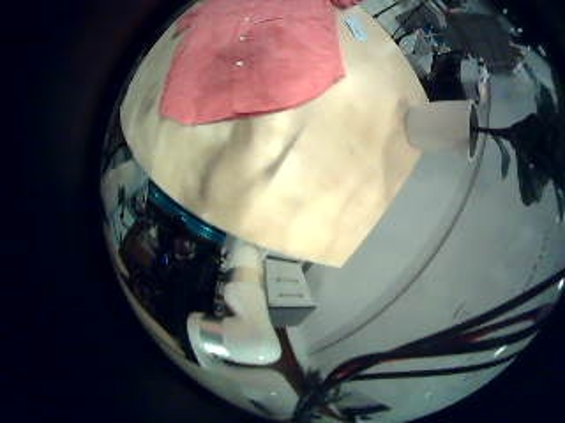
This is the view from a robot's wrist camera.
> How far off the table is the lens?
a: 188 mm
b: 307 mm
b
